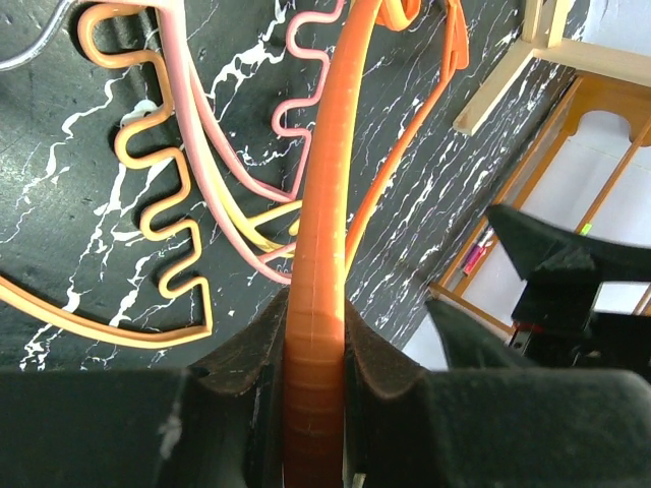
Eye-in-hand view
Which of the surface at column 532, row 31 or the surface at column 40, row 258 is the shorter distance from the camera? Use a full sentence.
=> Out of the surface at column 532, row 31 and the surface at column 40, row 258, closest to the camera is the surface at column 40, row 258.
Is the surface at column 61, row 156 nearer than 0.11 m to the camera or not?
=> No.
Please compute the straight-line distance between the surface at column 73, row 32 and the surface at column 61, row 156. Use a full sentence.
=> distance from the surface at column 73, row 32 to the surface at column 61, row 156 is roughly 0.051 m
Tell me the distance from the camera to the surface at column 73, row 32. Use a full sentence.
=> The depth at the surface at column 73, row 32 is 0.152 m.
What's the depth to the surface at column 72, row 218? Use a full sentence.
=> Along the camera's viewing axis, the surface at column 72, row 218 is 0.189 m out.
